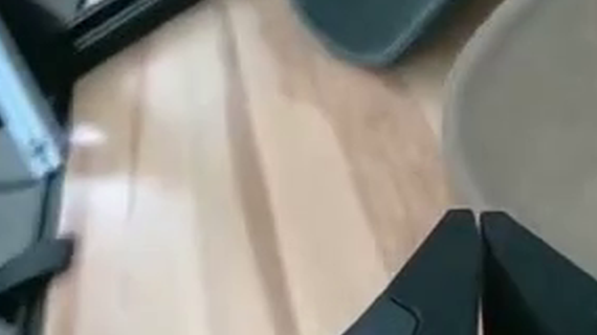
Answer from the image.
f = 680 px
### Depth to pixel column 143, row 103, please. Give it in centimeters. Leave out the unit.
50.2

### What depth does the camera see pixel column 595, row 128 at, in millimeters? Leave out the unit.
271

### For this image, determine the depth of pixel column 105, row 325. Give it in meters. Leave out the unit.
0.367

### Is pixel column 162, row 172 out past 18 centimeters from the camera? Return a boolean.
true

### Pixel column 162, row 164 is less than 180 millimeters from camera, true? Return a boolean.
false

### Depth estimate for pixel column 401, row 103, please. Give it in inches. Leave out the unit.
13.8

